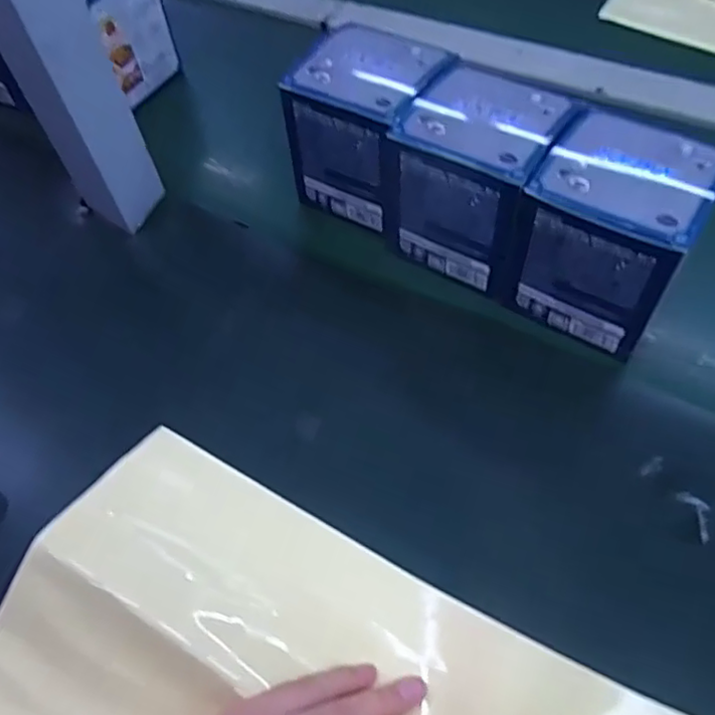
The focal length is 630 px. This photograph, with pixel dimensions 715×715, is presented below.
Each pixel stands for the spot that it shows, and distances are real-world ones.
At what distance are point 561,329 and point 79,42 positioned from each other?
0.314 m

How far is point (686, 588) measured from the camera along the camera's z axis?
0.989 feet

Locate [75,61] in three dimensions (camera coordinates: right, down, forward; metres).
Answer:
(-0.156, -0.164, 0.349)

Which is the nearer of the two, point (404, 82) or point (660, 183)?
point (660, 183)

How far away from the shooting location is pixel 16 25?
12.54 inches

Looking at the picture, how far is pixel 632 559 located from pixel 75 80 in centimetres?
39.4

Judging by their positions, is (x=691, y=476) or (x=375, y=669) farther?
(x=691, y=476)

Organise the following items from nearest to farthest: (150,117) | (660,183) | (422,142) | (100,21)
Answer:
(660,183)
(422,142)
(100,21)
(150,117)

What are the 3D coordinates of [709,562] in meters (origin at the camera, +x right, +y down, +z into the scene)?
(0.166, 0.097, 0.298)

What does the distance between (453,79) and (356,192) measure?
0.090m

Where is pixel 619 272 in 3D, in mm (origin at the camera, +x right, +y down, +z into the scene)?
(129, -42, 311)

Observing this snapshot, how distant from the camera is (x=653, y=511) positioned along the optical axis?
315mm

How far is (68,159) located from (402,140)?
21.8 cm

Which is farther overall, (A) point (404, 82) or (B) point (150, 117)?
(B) point (150, 117)

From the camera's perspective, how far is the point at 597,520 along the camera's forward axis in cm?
33.0

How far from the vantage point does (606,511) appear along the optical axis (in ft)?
1.077

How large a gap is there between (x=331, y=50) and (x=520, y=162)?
0.152 metres

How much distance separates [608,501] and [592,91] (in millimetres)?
335

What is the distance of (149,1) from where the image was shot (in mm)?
490

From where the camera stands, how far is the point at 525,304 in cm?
37.1

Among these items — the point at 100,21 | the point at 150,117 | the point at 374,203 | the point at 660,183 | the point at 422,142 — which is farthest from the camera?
the point at 150,117

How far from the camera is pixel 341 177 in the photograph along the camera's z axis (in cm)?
41.0

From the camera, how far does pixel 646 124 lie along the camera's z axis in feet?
1.083
